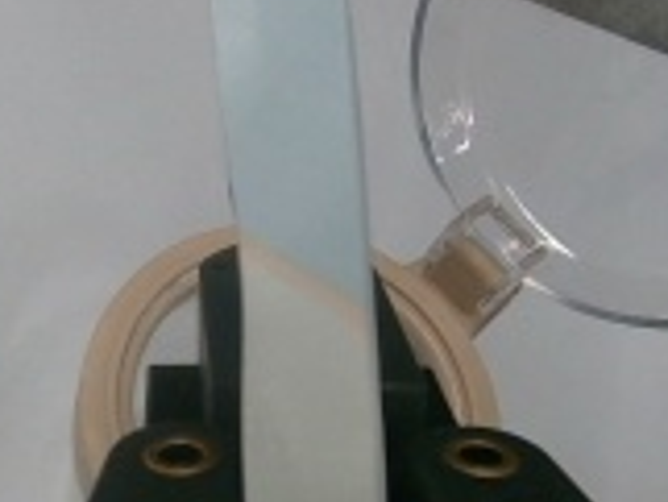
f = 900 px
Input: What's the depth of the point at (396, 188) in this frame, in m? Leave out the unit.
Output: 0.321
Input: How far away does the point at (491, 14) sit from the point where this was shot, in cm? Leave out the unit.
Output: 16.5
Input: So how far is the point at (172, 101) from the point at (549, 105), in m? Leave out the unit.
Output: 0.171
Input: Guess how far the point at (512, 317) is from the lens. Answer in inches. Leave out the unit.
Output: 12.0
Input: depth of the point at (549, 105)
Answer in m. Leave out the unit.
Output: 0.171
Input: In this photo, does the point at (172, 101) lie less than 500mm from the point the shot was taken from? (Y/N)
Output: Y
